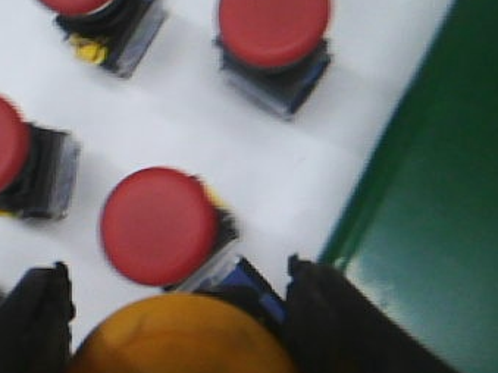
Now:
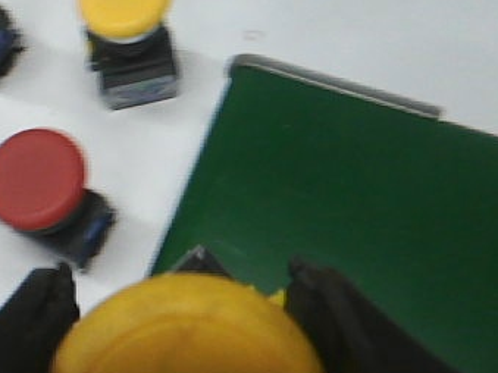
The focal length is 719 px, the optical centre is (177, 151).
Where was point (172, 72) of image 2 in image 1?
out of view
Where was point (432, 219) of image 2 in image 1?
out of view
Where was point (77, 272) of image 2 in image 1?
[282, 121]
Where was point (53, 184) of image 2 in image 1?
[294, 18]
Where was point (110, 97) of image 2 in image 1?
out of view
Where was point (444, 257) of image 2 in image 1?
out of view
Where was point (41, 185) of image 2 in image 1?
[282, 19]
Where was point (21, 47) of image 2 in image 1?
out of view
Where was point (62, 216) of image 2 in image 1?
[301, 54]
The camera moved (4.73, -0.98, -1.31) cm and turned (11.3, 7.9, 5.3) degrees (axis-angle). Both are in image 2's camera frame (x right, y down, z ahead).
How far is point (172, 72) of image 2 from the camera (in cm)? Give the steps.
In image 1: out of view, so can't triangulate
Depth ≈ 32.5 cm
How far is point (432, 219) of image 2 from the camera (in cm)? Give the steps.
In image 1: out of view, so can't triangulate
Depth ≈ 25.0 cm
